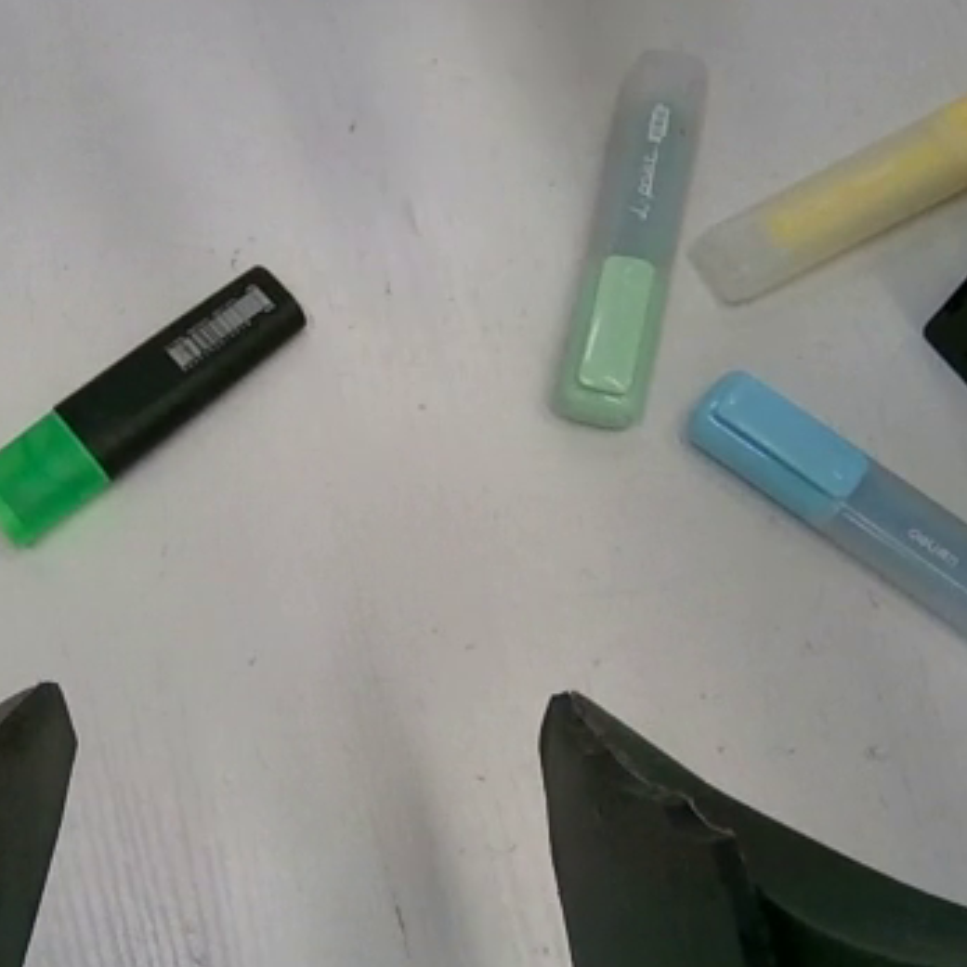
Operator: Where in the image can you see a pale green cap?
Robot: (611,344)
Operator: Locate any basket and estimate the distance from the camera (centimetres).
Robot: I don't see the basket anywhere in the frame.
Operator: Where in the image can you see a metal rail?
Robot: I don't see any metal rail in this image.
